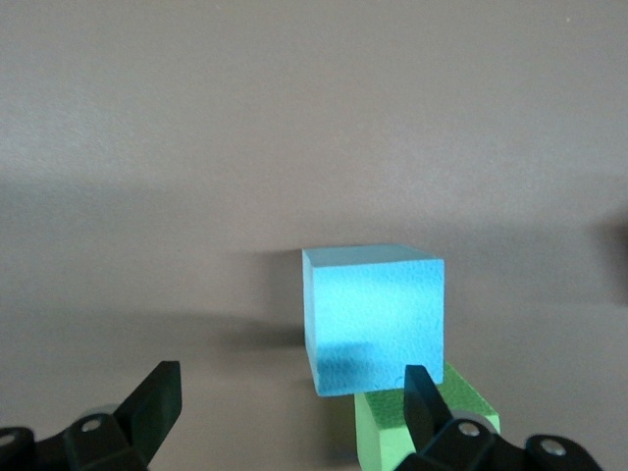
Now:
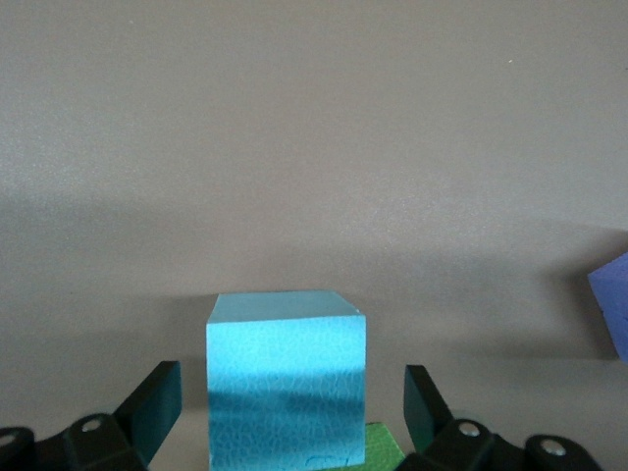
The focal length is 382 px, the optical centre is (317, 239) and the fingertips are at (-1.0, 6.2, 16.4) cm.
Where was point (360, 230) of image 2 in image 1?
[424, 188]
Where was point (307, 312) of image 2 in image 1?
[393, 258]
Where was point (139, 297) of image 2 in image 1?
[234, 253]
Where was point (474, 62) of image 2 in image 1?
[531, 23]
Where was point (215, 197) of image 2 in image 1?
[295, 163]
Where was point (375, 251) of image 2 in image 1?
[437, 208]
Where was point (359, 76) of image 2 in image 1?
[421, 44]
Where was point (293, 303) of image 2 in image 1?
[374, 253]
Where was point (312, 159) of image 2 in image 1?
[380, 125]
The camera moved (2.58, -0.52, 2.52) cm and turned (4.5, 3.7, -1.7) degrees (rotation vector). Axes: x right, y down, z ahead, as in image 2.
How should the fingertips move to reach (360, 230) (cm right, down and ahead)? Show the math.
In image 1: (424, 188)
Lens distortion: small
Corrected for the turn = (424, 188) rotated by (-4.5, -3.7, 1.7) degrees = (398, 222)
Shift in x = 398 - 360 = 38 px
Pixels from centre = 398 - 317 = 81 px
Depth = (focal length * move right - pixels from centre * move ahead) / shift = (382 * 2.58 - 81 * 2.52) / 38 = (985.56 - 204.12) / 38 = 781.44 / 38 = 20.6 cm
Right of the camera = (x - centre x) * depth / focal length = (360 - 317) * 20.6 / 382 = 2.3 cm
Down from the camera = (y - centre y) * depth / focal length = (230 - 239) * 20.6 / 382 = -0.5 cm
Offset = (right, down, depth) - fingertips = (2.3, -0.5, 20.6) - (-1.0, 6.2, 16.4) = (3.3, -6.7, 4.2) cm
Is that point where the fingertips would close? no
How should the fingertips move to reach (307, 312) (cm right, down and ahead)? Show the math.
In image 1: (393, 258)
Lens distortion: small
Corrected for the turn = (393, 258) rotated by (-4.5, -3.7, 1.7) degrees = (367, 290)
Shift in x = 367 - 307 = 60 px
Pixels from centre = 367 - 317 = 50 px
Depth = (focal length * move right - pixels from centre * move ahead) / shift = (382 * 2.58 - 50 * 2.52) / 60 = (985.56 - 126) / 60 = 859.56 / 60 = 14.3 cm
Right of the camera = (x - centre x) * depth / focal length = (307 - 317) * 14.3 / 382 = -0.4 cm
Down from the camera = (y - centre y) * depth / focal length = (312 - 239) * 14.3 / 382 = 2.7 cm
Offset = (right, down, depth) - fingertips = (-0.4, 2.7, 14.3) - (-1.0, 6.2, 16.4) = (0.6, -3.5, -2.1) cm
Is that point where the fingertips would close? no
